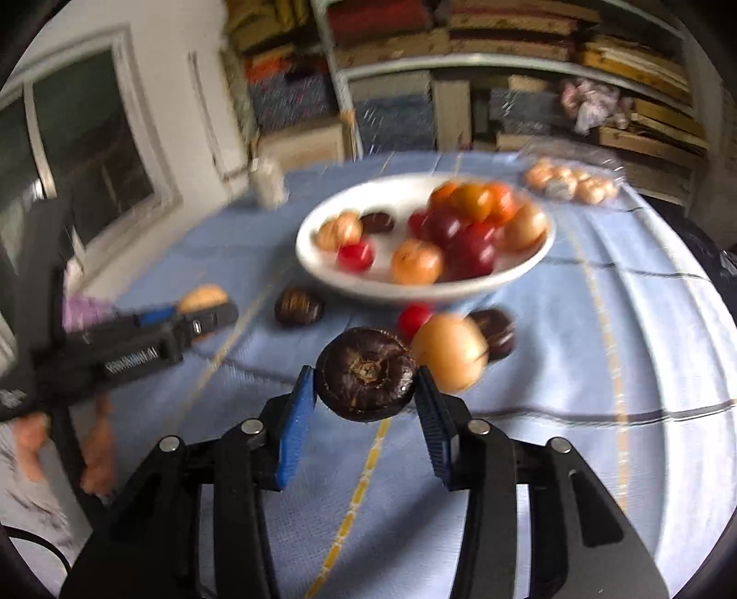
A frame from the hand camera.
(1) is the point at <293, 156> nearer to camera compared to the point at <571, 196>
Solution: no
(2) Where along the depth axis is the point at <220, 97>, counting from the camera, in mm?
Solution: 1127 millimeters
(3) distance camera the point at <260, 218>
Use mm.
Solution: 461 millimeters
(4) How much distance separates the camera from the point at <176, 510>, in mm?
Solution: 41 millimeters
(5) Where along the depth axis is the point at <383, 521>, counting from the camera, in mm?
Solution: 112 millimeters
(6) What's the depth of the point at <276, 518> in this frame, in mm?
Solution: 120 millimeters
